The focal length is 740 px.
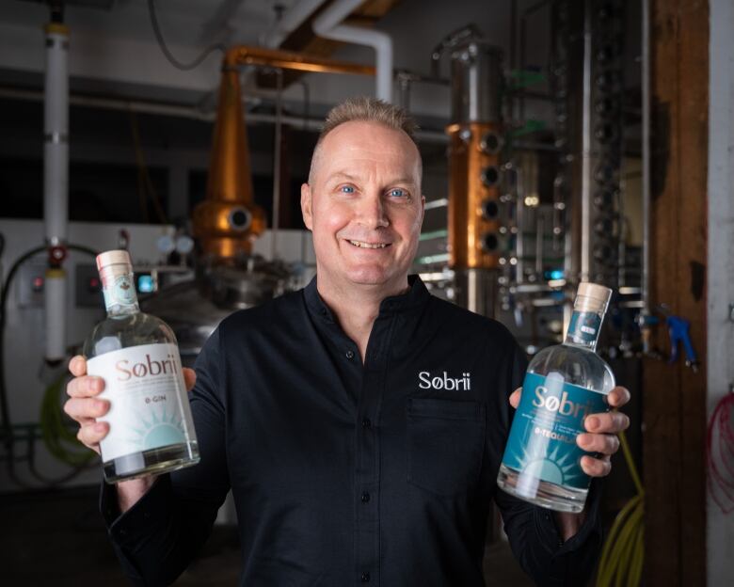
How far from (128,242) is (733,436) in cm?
406

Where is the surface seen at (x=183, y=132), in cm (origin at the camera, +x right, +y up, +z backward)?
(-180, 158, -725)

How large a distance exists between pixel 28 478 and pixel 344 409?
14.5 feet

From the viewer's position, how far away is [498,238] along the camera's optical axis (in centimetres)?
363

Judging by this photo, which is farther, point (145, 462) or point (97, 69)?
point (97, 69)

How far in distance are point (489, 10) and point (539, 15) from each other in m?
0.32

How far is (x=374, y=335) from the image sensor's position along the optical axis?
1310mm

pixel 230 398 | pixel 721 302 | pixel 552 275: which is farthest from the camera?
pixel 552 275

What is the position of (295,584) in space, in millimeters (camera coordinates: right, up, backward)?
(-118, -477, -1210)

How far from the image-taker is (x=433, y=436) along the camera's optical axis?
49.1 inches

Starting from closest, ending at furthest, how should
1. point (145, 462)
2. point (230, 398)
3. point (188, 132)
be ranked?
point (145, 462) < point (230, 398) < point (188, 132)

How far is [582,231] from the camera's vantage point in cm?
379

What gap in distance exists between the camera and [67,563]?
3.70 metres

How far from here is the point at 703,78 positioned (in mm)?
2176

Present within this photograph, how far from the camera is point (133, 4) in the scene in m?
4.23

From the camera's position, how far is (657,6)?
233cm

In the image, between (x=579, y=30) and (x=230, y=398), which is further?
(x=579, y=30)

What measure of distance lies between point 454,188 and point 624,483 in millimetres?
1878

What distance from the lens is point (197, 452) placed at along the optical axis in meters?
0.97

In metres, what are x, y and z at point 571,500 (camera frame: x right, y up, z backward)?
(0.29, -0.29, -1.04)

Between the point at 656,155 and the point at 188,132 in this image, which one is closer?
the point at 656,155

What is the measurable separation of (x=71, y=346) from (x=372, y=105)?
360cm

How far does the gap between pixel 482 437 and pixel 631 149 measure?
5710 millimetres
